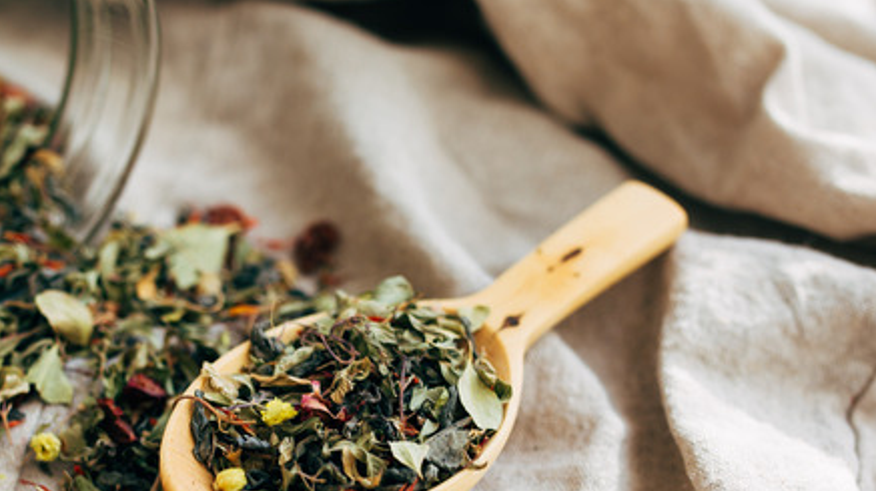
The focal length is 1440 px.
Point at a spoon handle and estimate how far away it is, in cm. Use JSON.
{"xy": [580, 261], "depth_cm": 27.3}
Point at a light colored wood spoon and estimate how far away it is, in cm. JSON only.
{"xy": [498, 339], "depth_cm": 26.0}
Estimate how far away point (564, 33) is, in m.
0.317
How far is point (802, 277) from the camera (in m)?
0.270
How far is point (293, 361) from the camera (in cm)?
24.9
